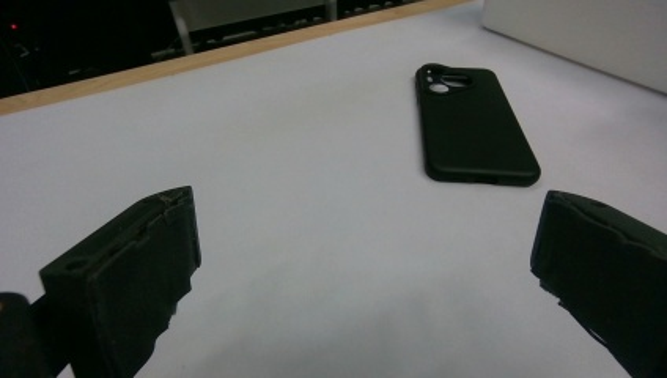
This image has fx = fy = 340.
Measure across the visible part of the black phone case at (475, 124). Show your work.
True size ≈ 7.8 cm
Edge pixels: (422, 130), (516, 120)
Apparent size = √((516 - 422)² + (130 - 120)²) = 95 px
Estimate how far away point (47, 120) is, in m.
0.310
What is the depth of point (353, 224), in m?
0.212
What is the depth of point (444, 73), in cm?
33.1
